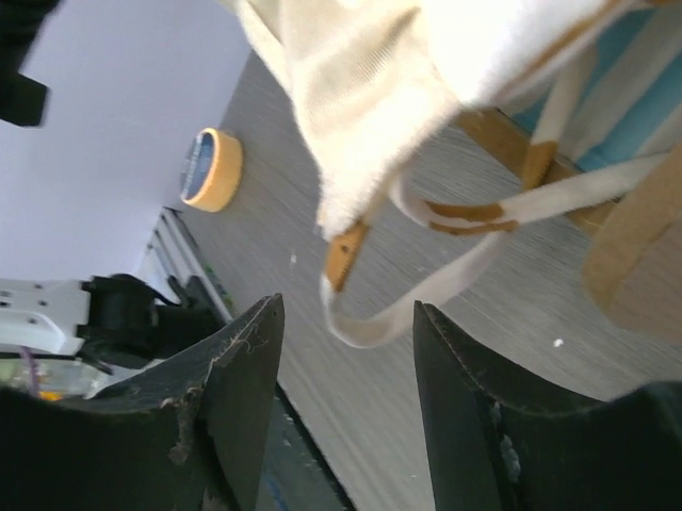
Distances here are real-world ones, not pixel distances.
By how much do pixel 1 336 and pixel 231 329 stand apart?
1.361 feet

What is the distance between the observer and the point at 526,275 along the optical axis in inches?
10.91

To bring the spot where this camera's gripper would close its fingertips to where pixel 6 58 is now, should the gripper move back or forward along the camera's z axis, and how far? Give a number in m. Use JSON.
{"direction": "forward", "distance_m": 0.044}

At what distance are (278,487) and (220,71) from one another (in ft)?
1.97

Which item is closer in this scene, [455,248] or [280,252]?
[455,248]

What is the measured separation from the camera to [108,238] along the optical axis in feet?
2.52

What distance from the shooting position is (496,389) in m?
0.07

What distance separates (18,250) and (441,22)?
804 mm

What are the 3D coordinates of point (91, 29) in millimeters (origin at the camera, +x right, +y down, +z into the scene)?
(-331, -300, 617)

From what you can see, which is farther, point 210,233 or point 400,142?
point 210,233

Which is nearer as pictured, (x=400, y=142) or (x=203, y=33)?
(x=400, y=142)

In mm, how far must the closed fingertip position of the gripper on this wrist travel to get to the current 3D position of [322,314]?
271

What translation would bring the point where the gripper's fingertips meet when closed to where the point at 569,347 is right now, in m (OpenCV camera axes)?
(0.125, 0.034, 0.100)

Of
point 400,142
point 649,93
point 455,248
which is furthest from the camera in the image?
point 455,248

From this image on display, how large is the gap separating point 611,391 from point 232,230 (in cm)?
45.8

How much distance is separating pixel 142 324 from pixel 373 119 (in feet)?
1.48

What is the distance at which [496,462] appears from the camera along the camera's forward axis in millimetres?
63

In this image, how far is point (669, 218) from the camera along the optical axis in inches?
3.96

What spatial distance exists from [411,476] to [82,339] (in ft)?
1.08

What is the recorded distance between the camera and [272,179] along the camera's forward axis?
535mm

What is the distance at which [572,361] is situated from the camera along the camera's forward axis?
0.810ft

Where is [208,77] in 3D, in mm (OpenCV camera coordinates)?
(-205, -277, 719)

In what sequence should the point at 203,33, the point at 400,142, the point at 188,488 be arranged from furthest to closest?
the point at 203,33 → the point at 400,142 → the point at 188,488

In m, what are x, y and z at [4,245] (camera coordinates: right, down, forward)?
(-0.500, -0.015, 0.695)

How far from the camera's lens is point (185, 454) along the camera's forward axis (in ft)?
0.22

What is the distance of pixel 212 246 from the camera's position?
0.62 metres

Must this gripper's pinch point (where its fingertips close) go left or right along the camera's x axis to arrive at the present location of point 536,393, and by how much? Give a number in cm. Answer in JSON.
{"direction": "right", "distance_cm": 3.0}
